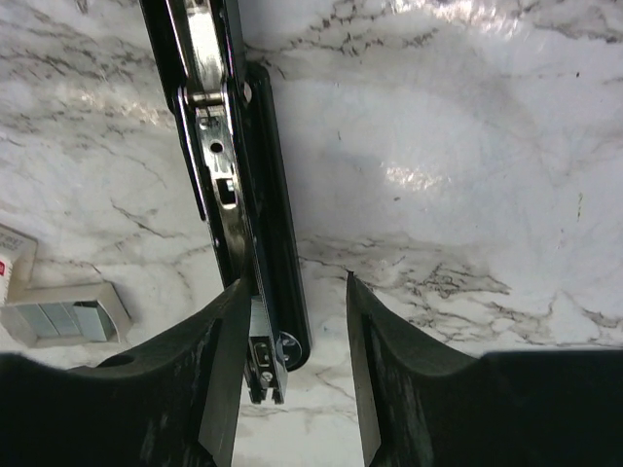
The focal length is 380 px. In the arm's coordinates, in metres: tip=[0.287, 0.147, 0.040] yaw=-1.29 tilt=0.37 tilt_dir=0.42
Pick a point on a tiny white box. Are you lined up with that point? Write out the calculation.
Tiny white box: at (18, 248)
Going straight down, the gripper lands at: (301, 267)
Error right in the image ≈ -0.128 m
Error up in the image ≈ 0.004 m
Image right, in the arm's axes = (cos(yaw), sin(yaw)) = (cos(-1.29), sin(-1.29)) = (0.277, -0.961)
Image up, in the arm's axes = (-sin(yaw), cos(yaw)) = (0.961, 0.277)
Move = error right * image right + error up * image up = -0.128 * (0.277, -0.961) + 0.004 * (0.961, 0.277) = (-0.032, 0.124) m
New position = tip + move = (0.287, 0.147) + (-0.032, 0.124) = (0.255, 0.271) m
Distance to move = sqrt((-0.032)^2 + 0.124^2) = 0.128 m
Lined up (within 0.02 m)? 0.128 >= 0.02, so no
